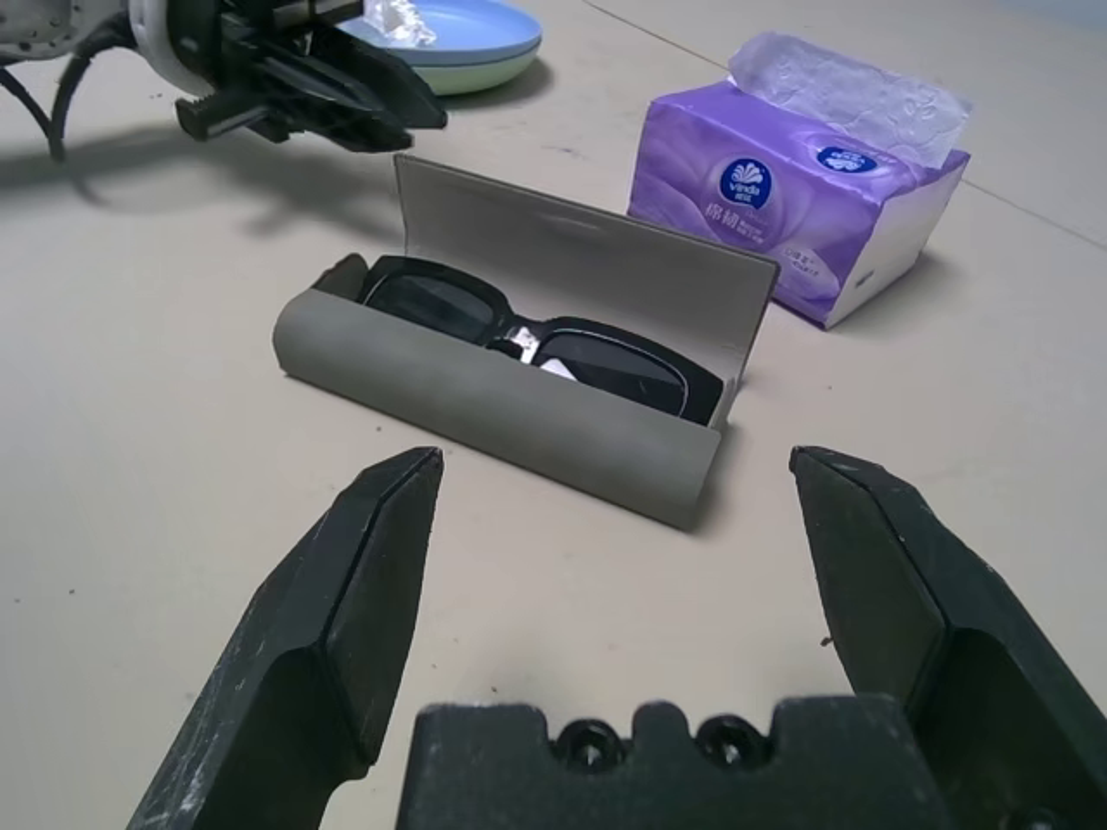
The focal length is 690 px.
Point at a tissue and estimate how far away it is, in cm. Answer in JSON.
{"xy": [905, 116], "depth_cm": 28.5}
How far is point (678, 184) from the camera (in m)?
0.321
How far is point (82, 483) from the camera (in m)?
0.202
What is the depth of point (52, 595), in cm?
17.6
